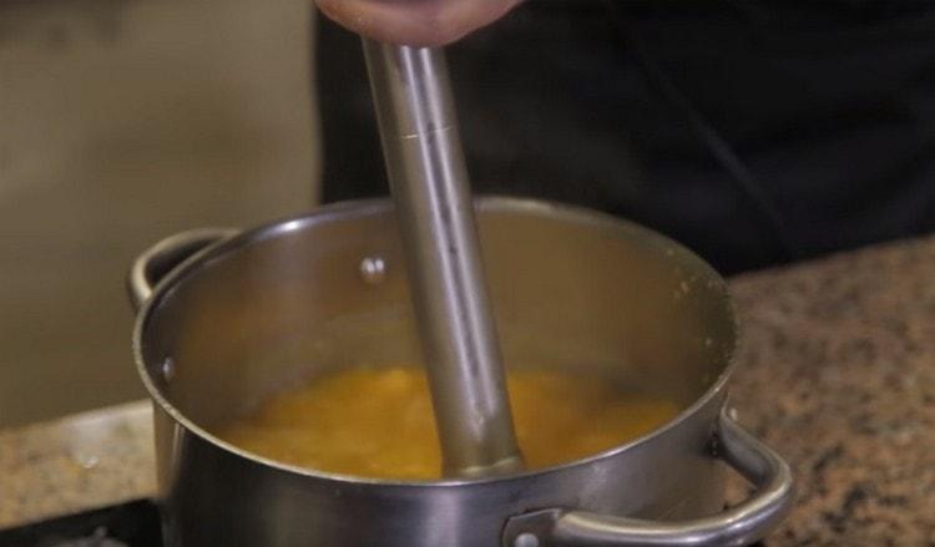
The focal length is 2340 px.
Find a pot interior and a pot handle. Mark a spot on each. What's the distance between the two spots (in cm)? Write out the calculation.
Pot interior: at (369, 323), depth ≈ 110.7 cm
Pot handle: at (168, 259), depth ≈ 109.0 cm
Difference across the image ≈ 9.7 cm
Depth difference = 110.7 − 109.0 = 1.7 cm
Distance = √(difference across the image² + depth difference²) = √(9.7² + 1.7²) = 9.8 cm
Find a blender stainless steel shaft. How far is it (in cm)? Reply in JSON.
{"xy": [443, 259], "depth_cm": 92.1}
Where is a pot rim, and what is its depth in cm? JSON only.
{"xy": [387, 206], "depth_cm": 106.8}
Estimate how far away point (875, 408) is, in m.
1.148
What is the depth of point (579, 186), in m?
1.344
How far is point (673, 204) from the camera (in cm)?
131.2
